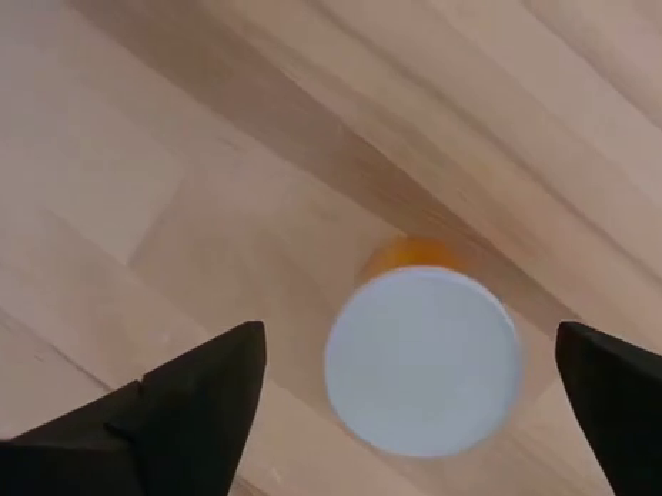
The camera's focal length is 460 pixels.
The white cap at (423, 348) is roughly 4 cm across.
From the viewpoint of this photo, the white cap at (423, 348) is 10 cm away.
